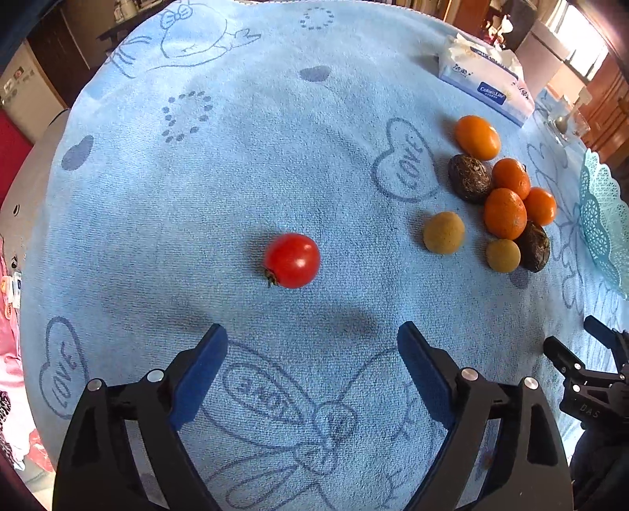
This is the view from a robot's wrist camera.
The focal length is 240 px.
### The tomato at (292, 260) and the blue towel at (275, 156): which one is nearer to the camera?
the tomato

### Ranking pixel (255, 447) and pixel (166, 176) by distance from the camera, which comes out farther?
pixel (166, 176)

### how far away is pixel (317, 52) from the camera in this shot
about 21.4 centimetres

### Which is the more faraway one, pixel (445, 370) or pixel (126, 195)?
pixel (126, 195)

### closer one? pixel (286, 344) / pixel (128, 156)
pixel (286, 344)

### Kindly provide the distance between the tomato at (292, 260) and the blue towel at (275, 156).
about 8.6 centimetres

